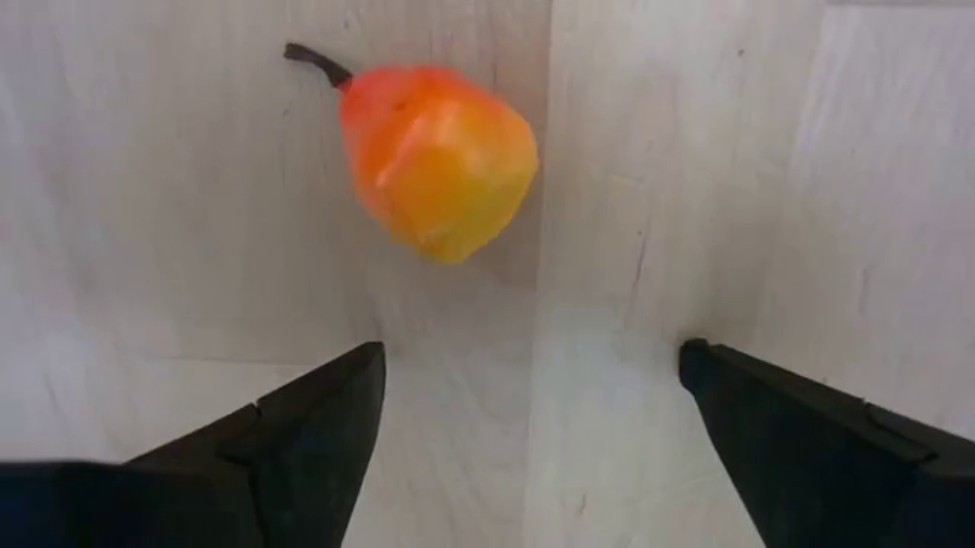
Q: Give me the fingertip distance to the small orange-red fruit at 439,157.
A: 0.053 m
